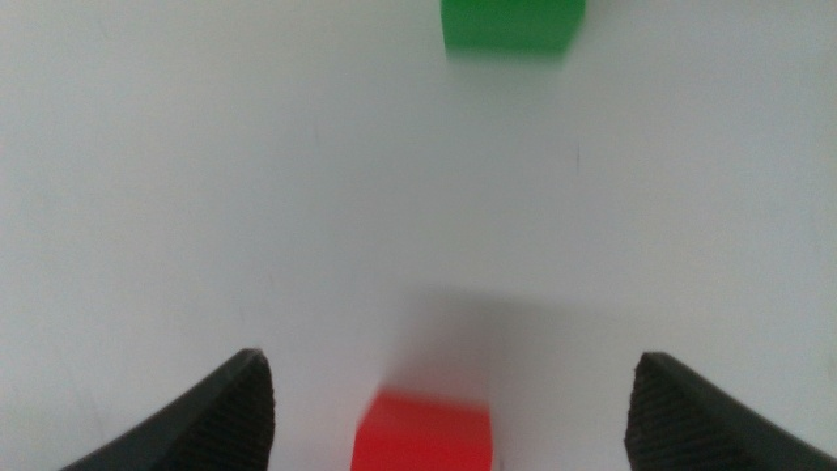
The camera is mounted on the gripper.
Compared with the jaws, is the green cube at (512, 26) on the left or the right?
Answer: right
Gripper vs the green cube at (512, 26) in the camera picture: move up or move down to point straight at it?
Answer: up
How far ahead of your fingertips is the green cube at (512, 26), counting only the way the gripper faces (inches)? A rough figure will do.
Answer: 5
